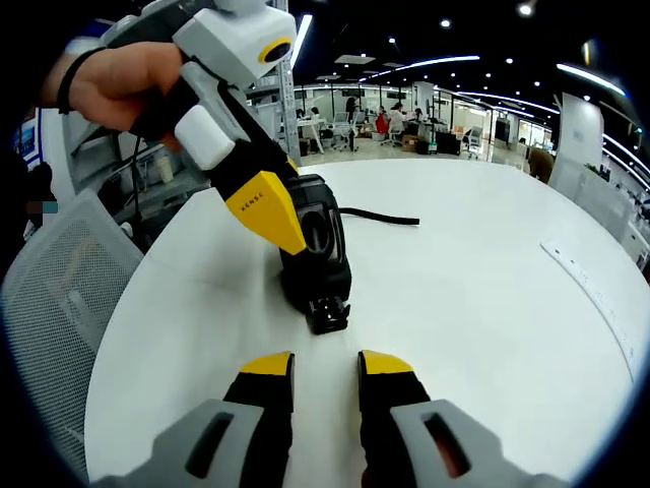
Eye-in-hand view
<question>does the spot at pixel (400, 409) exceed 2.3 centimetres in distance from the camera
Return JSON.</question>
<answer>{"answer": true}</answer>
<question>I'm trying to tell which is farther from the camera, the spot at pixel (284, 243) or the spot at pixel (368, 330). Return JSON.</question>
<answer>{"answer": "spot at pixel (368, 330)"}</answer>
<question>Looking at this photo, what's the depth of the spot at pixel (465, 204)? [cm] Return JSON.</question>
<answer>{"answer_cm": 29.7}</answer>
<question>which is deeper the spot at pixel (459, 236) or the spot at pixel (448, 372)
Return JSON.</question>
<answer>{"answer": "spot at pixel (459, 236)"}</answer>
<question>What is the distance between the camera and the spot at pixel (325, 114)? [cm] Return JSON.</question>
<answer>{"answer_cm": 500.1}</answer>
